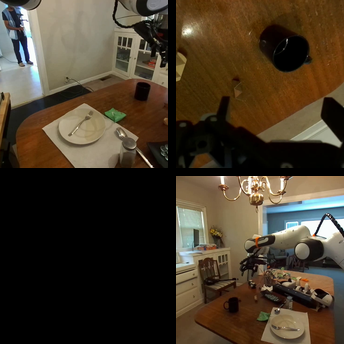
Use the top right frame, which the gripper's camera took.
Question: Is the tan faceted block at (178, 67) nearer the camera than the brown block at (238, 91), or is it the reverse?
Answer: The tan faceted block

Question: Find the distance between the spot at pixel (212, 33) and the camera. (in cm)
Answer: 37.7 centimeters

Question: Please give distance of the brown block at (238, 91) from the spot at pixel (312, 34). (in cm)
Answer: 24.5 centimeters

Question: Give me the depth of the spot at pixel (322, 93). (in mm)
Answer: 591 millimeters

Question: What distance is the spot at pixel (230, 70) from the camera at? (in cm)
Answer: 43.7 centimeters

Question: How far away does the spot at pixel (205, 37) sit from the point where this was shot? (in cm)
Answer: 37.6 centimeters

